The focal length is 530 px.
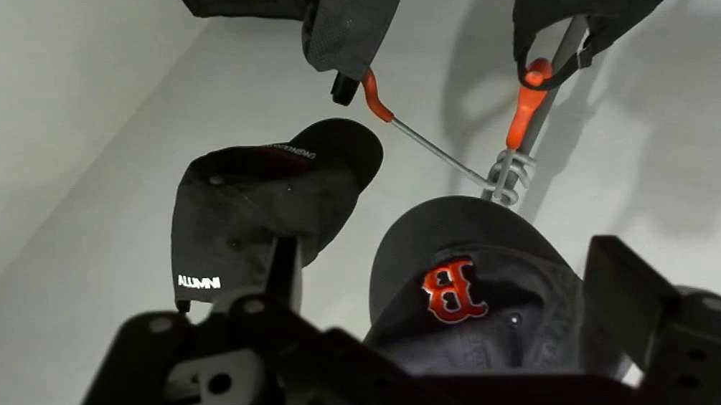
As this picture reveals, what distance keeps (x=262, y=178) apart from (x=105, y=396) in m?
0.383

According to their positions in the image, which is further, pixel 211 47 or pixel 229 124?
pixel 211 47

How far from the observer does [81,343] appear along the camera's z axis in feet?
3.715

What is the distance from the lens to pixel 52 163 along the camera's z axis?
1.435 meters

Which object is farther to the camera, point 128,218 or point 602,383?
point 128,218

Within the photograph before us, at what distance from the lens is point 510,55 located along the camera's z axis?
1.105 m

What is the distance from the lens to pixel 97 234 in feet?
4.358

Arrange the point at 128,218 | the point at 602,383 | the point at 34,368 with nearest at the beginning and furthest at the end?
the point at 602,383, the point at 34,368, the point at 128,218

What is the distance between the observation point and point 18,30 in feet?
4.268

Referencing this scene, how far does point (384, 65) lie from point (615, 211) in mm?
648

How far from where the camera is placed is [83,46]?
1435 millimetres

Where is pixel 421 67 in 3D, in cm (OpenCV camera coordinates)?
(13.8, -30.8, 120.0)

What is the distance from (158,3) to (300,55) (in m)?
0.527

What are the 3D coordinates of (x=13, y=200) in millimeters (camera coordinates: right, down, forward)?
(-919, -6, 1376)

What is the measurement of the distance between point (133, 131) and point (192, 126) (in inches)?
9.20

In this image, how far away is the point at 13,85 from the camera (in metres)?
1.320

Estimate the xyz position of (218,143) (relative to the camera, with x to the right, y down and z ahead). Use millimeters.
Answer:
(-367, -153, 1349)

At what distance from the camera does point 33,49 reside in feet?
4.388

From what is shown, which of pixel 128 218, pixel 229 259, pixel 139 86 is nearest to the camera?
pixel 229 259

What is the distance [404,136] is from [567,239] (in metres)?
0.398

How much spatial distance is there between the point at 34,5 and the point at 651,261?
147.7 cm

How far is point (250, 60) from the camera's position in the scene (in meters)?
1.500

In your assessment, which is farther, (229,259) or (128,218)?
(128,218)
